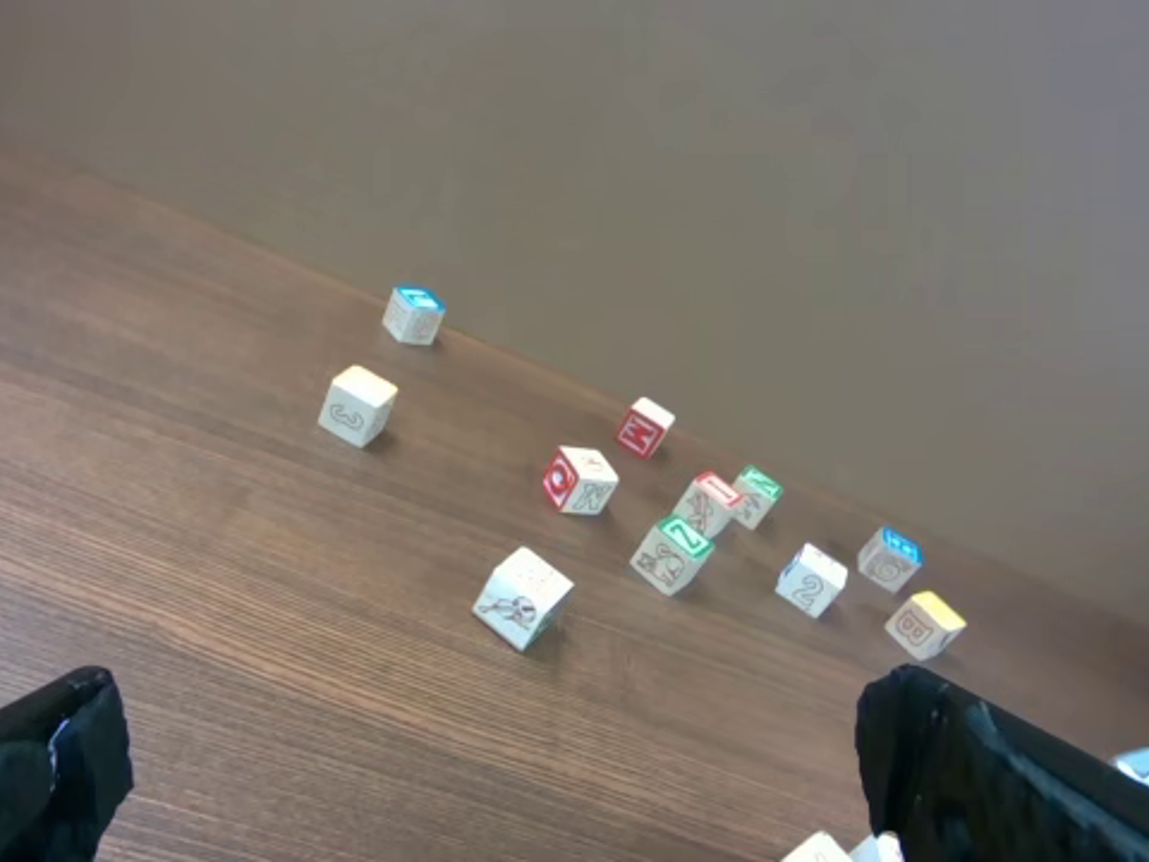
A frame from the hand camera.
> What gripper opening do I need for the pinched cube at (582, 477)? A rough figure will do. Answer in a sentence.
The width of the pinched cube at (582, 477) is 4 centimetres.
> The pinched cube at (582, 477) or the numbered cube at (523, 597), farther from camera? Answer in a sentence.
Of the pinched cube at (582, 477) and the numbered cube at (523, 597), the one sitting further away is the pinched cube.
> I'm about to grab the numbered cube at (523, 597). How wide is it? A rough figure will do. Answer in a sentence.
For the numbered cube at (523, 597), the width is 3 centimetres.
